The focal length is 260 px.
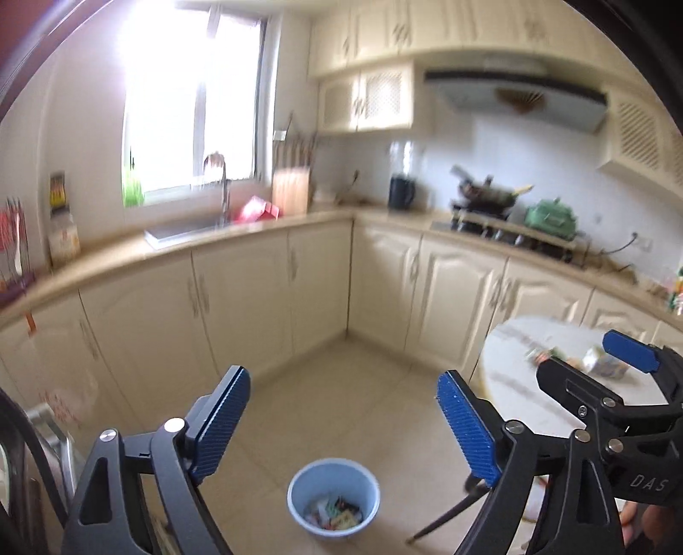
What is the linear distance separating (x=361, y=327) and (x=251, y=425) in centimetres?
83.9

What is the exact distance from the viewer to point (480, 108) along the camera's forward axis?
117.0cm

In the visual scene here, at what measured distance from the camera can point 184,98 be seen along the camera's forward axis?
106.5 cm

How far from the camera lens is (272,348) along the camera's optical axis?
128.6 centimetres

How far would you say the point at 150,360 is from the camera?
80.2 cm

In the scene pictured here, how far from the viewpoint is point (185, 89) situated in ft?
3.408

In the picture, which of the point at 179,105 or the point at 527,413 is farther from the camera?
the point at 179,105

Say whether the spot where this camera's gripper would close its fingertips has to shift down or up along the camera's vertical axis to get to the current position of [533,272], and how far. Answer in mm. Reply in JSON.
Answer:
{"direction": "up", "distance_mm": 129}

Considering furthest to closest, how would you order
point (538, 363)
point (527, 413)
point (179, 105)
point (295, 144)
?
point (295, 144) > point (179, 105) > point (538, 363) > point (527, 413)

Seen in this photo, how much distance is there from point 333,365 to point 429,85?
5.414ft

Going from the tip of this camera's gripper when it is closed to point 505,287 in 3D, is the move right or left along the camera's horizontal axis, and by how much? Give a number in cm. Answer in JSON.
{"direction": "right", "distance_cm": 67.2}

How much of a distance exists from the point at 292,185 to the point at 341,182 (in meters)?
0.796

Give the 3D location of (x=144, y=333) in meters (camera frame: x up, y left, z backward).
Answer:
(-0.129, 0.684, -0.767)

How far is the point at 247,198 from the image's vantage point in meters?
1.502

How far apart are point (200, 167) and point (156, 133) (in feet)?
1.184

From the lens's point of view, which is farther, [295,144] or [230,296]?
[295,144]

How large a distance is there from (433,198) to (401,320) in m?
0.851

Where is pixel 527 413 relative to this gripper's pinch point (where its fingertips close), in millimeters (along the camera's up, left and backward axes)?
(-153, -299, -204)

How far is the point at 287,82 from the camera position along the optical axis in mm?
1425

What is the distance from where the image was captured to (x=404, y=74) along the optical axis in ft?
3.900

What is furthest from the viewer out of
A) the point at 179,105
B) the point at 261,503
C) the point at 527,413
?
the point at 179,105

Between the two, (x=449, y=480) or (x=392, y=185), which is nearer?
(x=449, y=480)

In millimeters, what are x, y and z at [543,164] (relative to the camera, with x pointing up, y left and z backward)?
(748, -1142, -1100)

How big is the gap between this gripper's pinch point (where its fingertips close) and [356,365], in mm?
1516

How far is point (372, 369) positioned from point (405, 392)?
0.254m

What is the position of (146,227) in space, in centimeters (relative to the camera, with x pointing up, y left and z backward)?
(34.5, 98.2, -108.6)

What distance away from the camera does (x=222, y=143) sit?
1.380 metres
